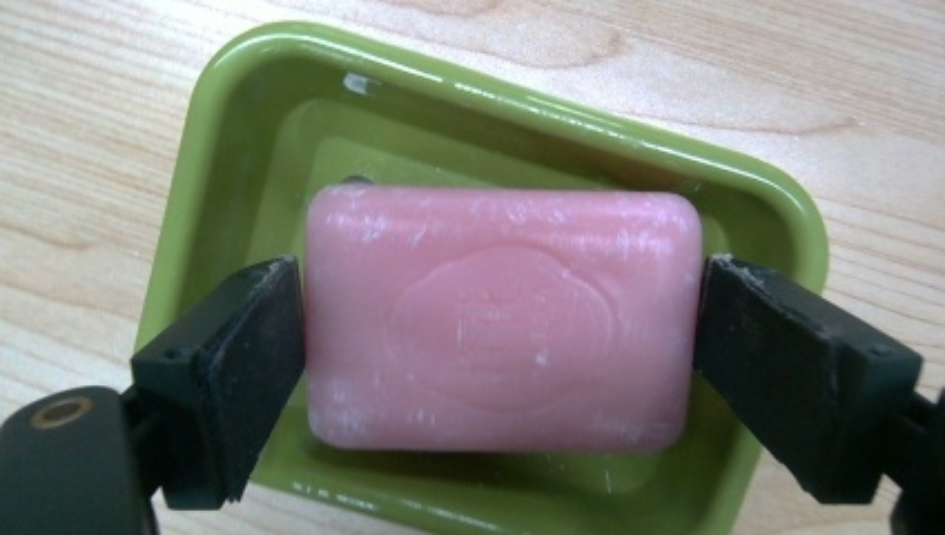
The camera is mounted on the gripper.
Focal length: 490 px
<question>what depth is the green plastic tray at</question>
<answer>About 10.9 cm.</answer>
